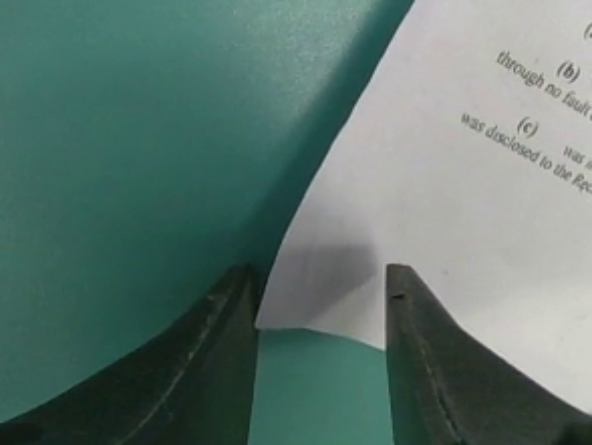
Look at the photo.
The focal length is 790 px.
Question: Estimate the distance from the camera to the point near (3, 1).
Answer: 11.9 centimeters.

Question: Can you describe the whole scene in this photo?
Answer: A white sheet of paper with printed text lies on a plain green surface. Two dark gripper fingers reach in from the bottom of the view, with a corner of the sheet between their tips. The sheet runs out of view on the right.

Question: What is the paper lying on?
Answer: A green surface

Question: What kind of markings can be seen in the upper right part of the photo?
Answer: There are slanted lines of dark printed text, with letters in brackets such as (b) and (c).

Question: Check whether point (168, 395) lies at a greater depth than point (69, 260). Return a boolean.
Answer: False

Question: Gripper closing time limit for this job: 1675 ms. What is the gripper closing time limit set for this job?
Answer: 1675 ms

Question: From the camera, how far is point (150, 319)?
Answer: 15.1 centimeters.

